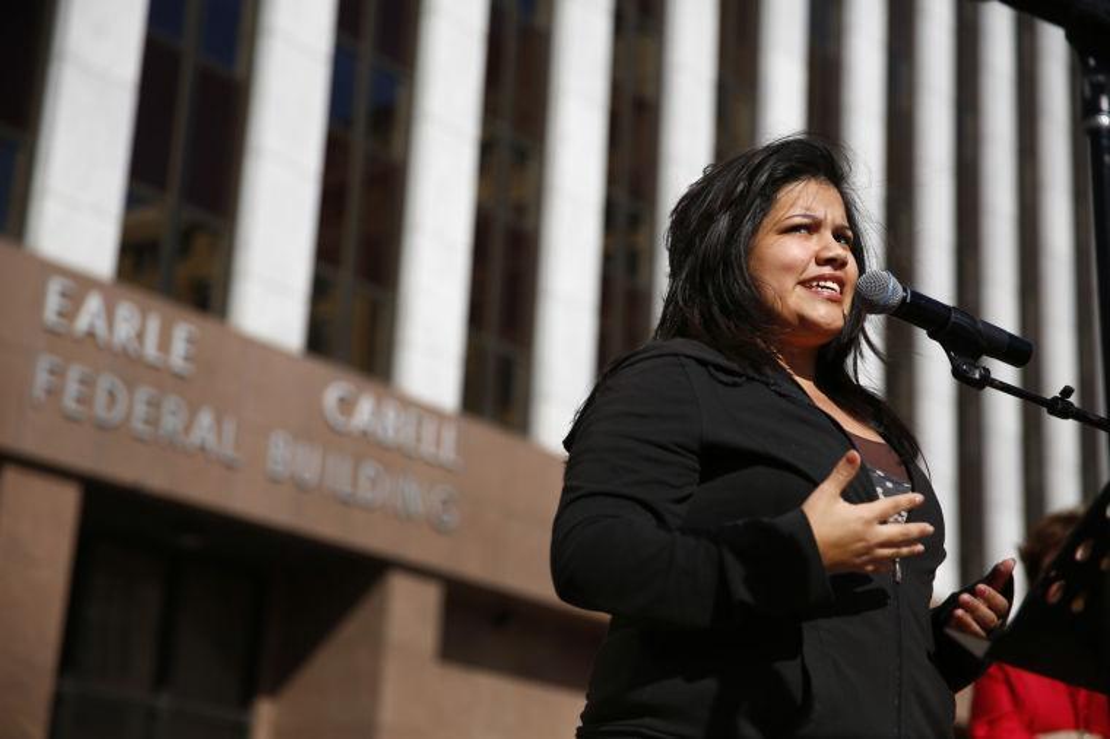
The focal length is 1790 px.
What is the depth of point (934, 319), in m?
3.408
